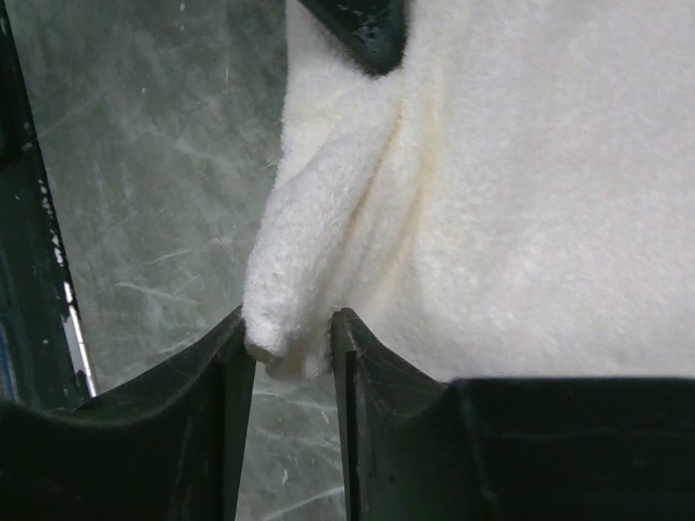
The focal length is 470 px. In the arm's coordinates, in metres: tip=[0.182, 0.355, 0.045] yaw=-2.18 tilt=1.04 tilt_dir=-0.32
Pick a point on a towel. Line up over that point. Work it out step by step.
Towel: pixel (516, 203)
Where the gripper would land: (342, 315)
Offset right in the picture ≈ 0.066 m
Offset up in the picture ≈ 0.034 m
Picture right, in the arm's axes = (cos(yaw), sin(yaw)) = (cos(-2.18), sin(-2.18)) = (-0.572, -0.820)
Picture up, in the arm's axes = (-sin(yaw), cos(yaw)) = (0.820, -0.572)
Move = offset right × picture right + offset up × picture up = 0.066 × (-0.572, -0.820) + 0.034 × (0.820, -0.572) = (-0.010, -0.074) m
New position = tip + move = (0.182, 0.355) + (-0.010, -0.074) = (0.172, 0.281) m
Distance to move = √((-0.010)² + (-0.074)²) = 0.075 m
Lined up to begin with (within 0.02 m)? 0.075 ≥ 0.02, so no
